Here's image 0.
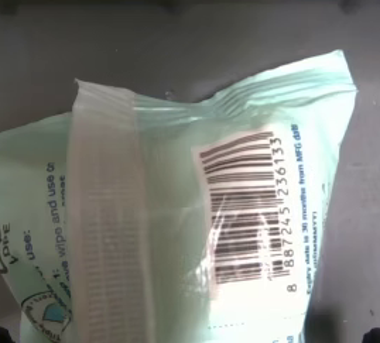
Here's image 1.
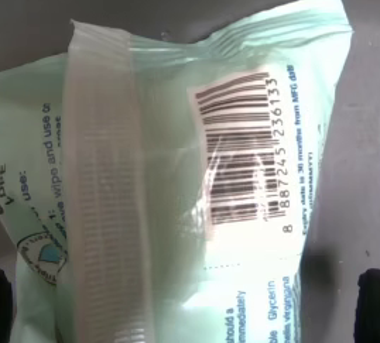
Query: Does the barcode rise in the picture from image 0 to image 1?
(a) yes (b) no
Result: (a)
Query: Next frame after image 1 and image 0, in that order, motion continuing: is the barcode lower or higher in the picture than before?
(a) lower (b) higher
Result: (a)
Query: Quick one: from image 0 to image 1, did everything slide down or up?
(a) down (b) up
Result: (b)
